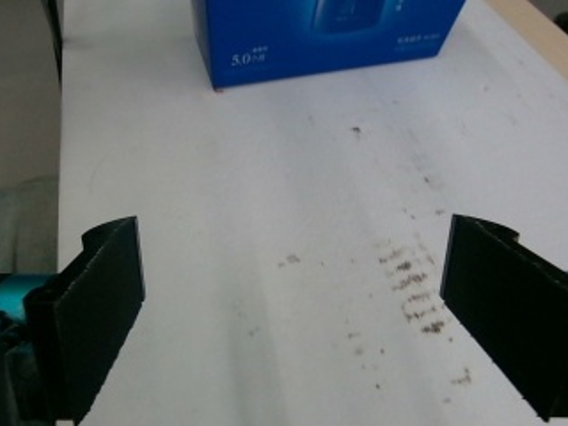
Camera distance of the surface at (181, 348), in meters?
roughly 0.239 m

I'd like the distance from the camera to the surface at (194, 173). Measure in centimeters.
roughly 31.3 cm

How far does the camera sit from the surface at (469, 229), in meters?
roughly 0.096 m

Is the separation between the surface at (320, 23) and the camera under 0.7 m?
yes

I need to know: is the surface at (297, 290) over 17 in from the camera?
no

